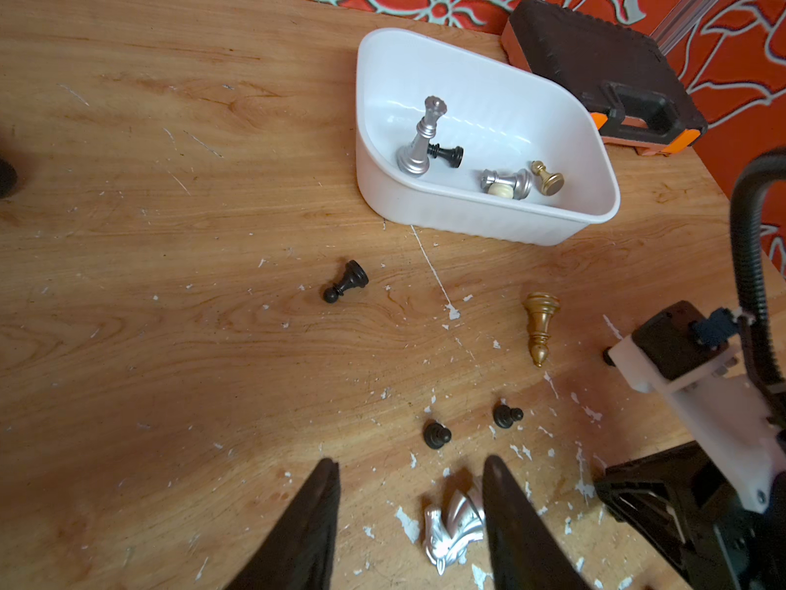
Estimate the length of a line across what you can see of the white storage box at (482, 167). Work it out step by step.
Real size ≈ 16.7 cm
Endpoints: (472, 234), (499, 62)
Apparent size = √((499 - 472)² + (234 - 62)²) = 174 px
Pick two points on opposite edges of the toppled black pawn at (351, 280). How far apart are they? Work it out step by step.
Real size ≈ 3.1 cm
Endpoints: (333, 303), (361, 268)
Apparent size = √((361 - 333)² + (303 - 268)²) = 45 px
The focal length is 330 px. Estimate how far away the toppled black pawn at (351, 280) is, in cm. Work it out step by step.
Distance from the camera = focal length · real size / apparent size = 330 · 3.1 / 45 = 22.7 cm
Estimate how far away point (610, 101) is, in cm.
38.6
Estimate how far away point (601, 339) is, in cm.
31.5
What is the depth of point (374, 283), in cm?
25.9
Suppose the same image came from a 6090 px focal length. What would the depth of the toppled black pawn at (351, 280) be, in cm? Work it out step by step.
Distance from the camera = focal length · real size / apparent size = 6090 · 3.1 / 45 = 419.5 cm
